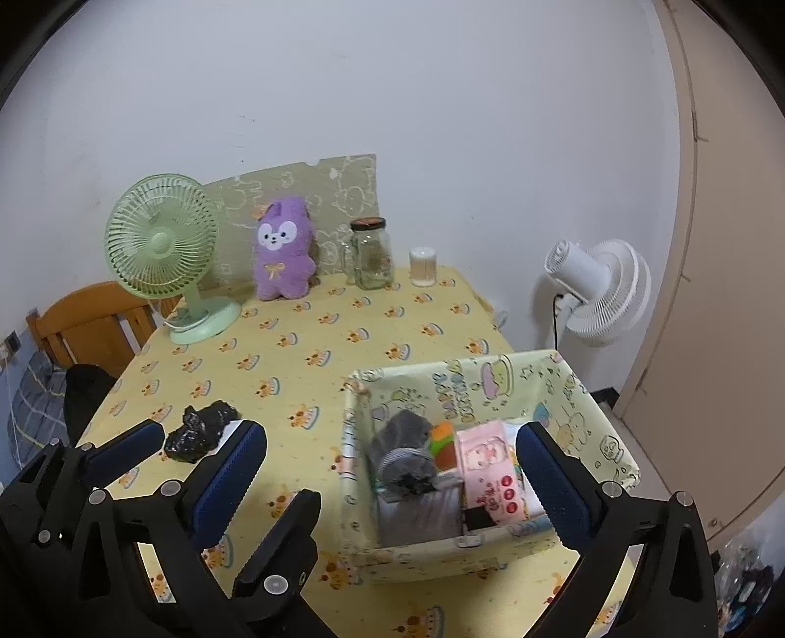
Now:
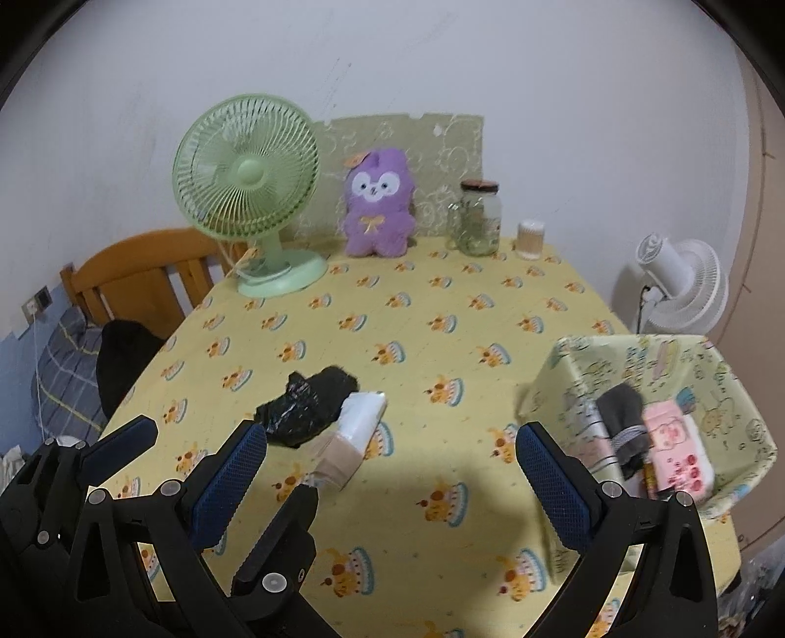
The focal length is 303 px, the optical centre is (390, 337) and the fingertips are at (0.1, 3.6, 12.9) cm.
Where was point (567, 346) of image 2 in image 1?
[355, 379]
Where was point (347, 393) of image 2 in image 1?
[227, 421]
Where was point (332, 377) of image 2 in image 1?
[217, 409]
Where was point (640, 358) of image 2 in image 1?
[454, 382]
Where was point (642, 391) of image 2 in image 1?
[475, 411]
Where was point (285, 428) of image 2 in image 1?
[183, 447]
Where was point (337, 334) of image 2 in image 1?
[234, 373]
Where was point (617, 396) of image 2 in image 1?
[393, 421]
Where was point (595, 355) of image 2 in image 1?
[392, 384]
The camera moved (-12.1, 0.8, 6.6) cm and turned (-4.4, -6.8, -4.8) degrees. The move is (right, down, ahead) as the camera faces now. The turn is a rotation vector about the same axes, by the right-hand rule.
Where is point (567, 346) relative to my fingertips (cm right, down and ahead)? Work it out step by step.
Match in image 1: (355, 379)
Lens distortion: too large to triangulate
Depth ≈ 17.9 cm
Right of the camera ≈ 12.0 cm
Down from the camera ≈ 0.6 cm
From the fingertips = (right, down, depth) - fingertips = (12.0, 0.6, 17.9) - (0.1, 3.6, 12.9) = (11.9, -3.0, 5.0) cm
Between the fingers? no
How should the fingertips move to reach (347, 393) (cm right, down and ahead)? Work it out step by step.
Match in image 1: (227, 421)
Lens distortion: too large to triangulate
Depth ≈ 27.3 cm
Right of the camera ≈ -3.9 cm
Down from the camera ≈ 5.2 cm
From the fingertips = (right, down, depth) - fingertips = (-3.9, 5.2, 27.3) - (0.1, 3.6, 12.9) = (-4.0, 1.6, 14.4) cm
Between the fingers? no
